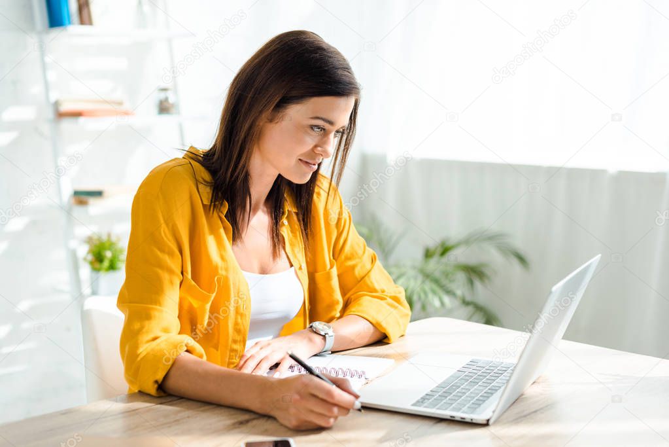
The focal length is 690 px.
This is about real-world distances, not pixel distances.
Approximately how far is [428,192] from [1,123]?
198 cm

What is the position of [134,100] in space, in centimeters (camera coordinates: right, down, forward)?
(-87, -54, 301)

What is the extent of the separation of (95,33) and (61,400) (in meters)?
1.53

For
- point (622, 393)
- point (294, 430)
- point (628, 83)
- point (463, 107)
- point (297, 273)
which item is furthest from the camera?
point (463, 107)

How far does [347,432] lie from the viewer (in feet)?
3.44

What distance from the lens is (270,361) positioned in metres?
1.37

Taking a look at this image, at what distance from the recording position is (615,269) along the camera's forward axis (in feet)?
8.96

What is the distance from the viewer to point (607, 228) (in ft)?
9.05

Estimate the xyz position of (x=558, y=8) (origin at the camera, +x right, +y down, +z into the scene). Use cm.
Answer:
(92, -88, 283)

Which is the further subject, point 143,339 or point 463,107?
point 463,107

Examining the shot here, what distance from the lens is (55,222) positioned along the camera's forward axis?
9.31ft

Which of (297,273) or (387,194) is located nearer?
(297,273)

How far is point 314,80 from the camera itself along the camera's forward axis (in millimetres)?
1490

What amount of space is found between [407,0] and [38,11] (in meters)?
1.75

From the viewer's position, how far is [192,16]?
3154 millimetres

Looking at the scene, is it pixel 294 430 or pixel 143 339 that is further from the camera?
pixel 143 339

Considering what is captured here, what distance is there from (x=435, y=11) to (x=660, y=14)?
43.8 inches

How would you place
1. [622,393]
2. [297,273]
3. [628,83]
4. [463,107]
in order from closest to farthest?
[622,393], [297,273], [628,83], [463,107]

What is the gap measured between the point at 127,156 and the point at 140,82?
33 centimetres

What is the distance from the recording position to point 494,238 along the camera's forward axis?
313 centimetres

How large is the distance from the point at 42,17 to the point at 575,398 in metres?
2.43

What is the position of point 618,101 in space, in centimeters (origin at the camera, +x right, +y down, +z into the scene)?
(109, -47, 265)

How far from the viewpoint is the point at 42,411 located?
286 centimetres
